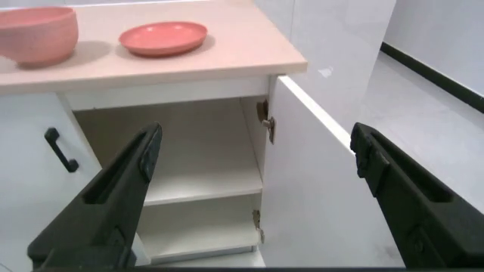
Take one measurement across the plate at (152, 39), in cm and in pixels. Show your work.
Actual size ≈ 16.1 cm
Edge pixels: (119, 42), (206, 36)
Apparent size = sqrt((206 - 119)^2 + (42 - 36)^2) = 87 px
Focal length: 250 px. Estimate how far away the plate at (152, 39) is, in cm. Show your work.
Depth = focal length * actual size / apparent size = 250 * 16.1 / 87 = 46.3 cm
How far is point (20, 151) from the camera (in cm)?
45.4
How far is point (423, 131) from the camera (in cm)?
134.7
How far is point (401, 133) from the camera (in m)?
1.345
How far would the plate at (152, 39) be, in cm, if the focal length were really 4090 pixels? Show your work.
Depth = focal length * actual size / apparent size = 4090 * 16.1 / 87 = 756.9 cm
